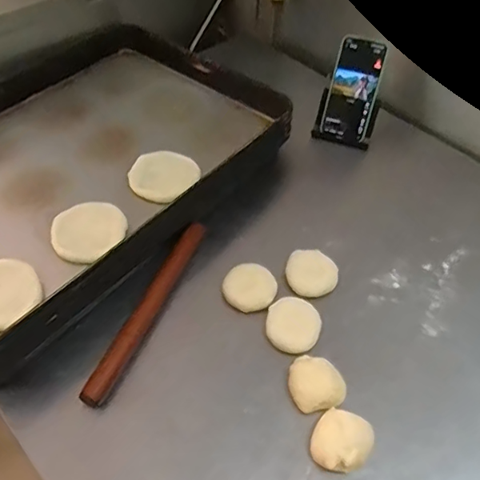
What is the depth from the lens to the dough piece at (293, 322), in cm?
62.3
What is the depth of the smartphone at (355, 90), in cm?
85.2
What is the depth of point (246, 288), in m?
0.642
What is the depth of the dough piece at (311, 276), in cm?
67.6
